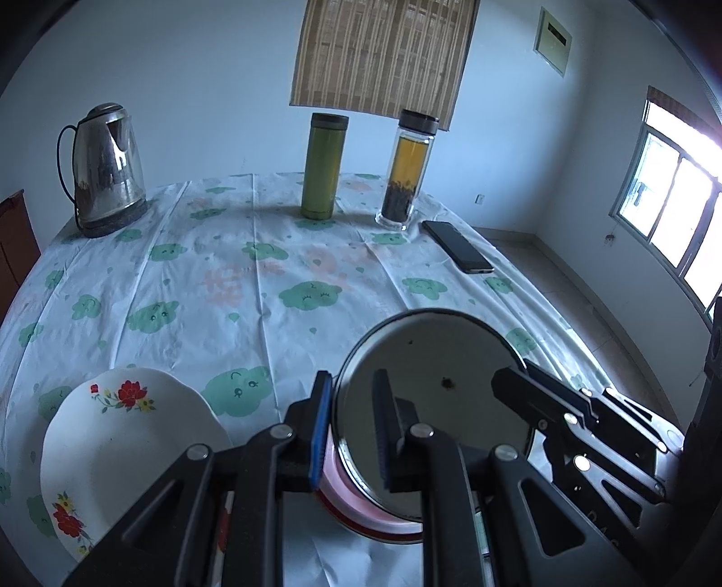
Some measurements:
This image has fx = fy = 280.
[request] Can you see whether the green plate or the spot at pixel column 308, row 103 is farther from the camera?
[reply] The camera can't see the green plate from here.
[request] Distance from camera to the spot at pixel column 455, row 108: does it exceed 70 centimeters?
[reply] Yes
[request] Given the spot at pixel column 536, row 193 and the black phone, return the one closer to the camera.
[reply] The black phone
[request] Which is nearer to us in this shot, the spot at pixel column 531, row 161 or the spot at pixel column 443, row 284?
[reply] The spot at pixel column 443, row 284
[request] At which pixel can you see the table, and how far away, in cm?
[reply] column 253, row 280, 32.1 centimeters
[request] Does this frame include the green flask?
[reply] Yes
